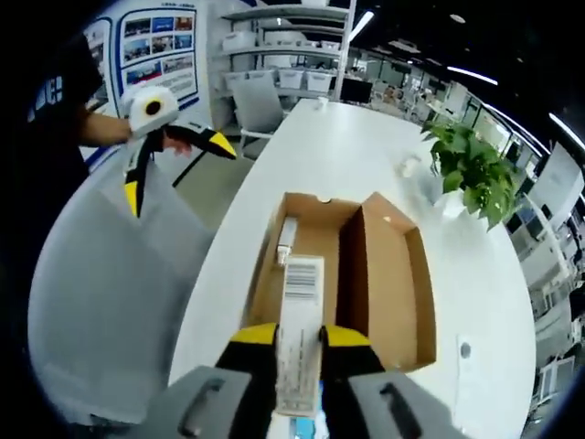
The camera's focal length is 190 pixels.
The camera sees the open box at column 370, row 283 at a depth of 0.262 m.
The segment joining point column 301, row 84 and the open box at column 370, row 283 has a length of 2.325 m.
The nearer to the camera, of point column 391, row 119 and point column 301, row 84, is point column 391, row 119.
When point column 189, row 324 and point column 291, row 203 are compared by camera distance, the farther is point column 291, row 203.
